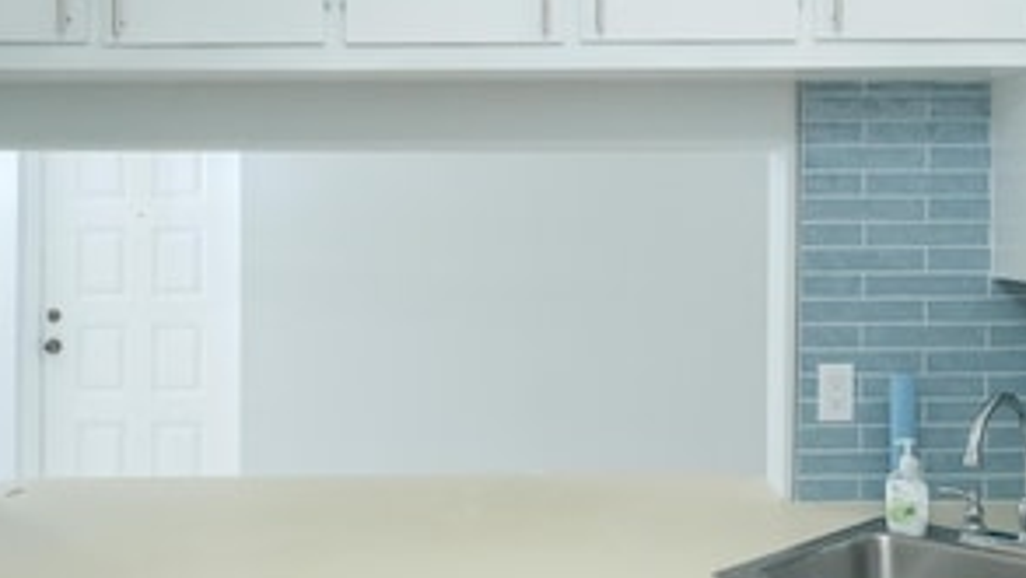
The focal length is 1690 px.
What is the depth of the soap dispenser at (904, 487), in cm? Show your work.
Endpoints: (907, 437), (906, 535)
True size ≈ 16.1 cm
Size in the image = sqrt((907 - 906)^2 + (535 - 437)^2) = 98 px
Distance = focal length * true size / size in the image = 1690 * 16.1 / 98 = 277.6 cm
